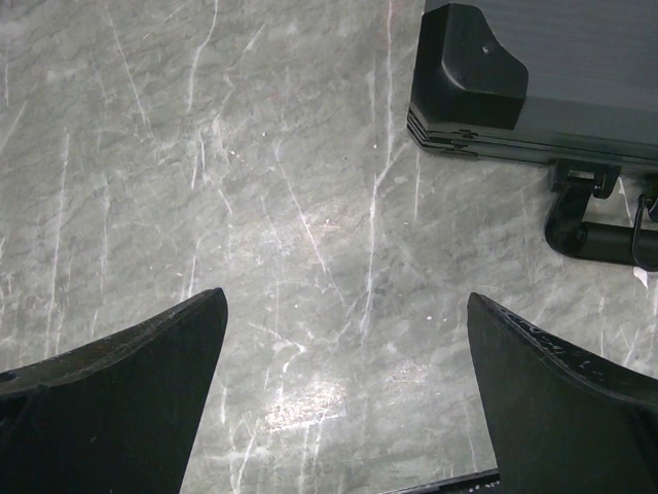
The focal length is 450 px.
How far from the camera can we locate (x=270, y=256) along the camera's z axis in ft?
1.062

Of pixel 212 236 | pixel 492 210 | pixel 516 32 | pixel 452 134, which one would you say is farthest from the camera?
pixel 212 236

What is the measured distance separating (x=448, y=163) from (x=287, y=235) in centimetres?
12.4

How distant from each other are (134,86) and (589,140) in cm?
30.3

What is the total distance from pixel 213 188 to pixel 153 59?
0.103 metres

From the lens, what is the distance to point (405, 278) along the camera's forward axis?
31.1 centimetres

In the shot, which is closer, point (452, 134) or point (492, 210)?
point (452, 134)

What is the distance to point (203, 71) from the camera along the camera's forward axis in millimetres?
324

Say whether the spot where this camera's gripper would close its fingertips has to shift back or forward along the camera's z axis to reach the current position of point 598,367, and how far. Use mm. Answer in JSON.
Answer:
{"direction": "back", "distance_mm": 68}

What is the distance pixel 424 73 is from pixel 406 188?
106 mm

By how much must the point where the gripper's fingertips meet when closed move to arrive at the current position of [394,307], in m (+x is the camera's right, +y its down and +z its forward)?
(0.041, 0.024, 0.164)

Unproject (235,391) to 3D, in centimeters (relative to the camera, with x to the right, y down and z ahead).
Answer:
(-6.8, 10.7, 33.2)

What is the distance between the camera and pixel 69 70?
0.338 meters

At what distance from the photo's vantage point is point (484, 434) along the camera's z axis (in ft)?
1.011

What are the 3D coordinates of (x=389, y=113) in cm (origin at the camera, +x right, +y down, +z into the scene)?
(4.2, -9.3, 30.7)

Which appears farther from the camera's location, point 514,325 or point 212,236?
point 212,236

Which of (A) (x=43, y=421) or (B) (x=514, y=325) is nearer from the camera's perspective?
(A) (x=43, y=421)

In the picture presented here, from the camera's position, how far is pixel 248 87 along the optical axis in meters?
0.320

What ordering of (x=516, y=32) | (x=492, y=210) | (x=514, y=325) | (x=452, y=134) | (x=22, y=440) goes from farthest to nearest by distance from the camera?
(x=492, y=210), (x=452, y=134), (x=516, y=32), (x=514, y=325), (x=22, y=440)

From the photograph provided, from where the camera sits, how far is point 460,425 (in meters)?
0.310

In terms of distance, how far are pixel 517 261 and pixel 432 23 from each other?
0.559ft

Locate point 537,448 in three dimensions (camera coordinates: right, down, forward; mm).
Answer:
(42, 41, 86)

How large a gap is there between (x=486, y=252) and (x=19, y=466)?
0.284 m

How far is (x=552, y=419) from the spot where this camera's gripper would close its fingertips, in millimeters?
80

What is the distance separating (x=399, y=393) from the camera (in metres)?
0.315

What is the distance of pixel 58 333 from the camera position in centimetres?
35.0

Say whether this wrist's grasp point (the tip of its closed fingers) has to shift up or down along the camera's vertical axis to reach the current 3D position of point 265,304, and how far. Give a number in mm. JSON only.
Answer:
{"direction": "down", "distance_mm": 23}
